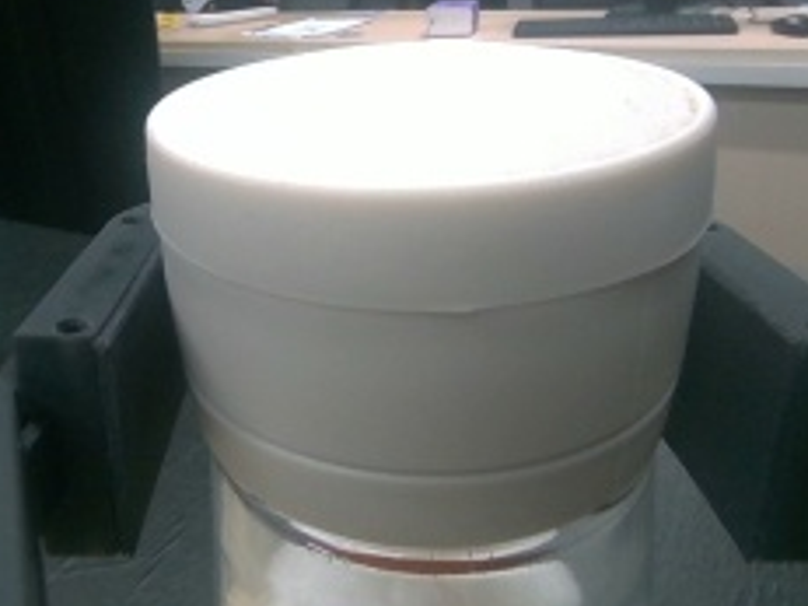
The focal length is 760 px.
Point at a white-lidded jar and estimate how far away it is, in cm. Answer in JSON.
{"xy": [435, 303], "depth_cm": 6.0}
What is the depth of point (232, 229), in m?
0.06
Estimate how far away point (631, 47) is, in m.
1.28
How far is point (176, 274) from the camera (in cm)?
7.4
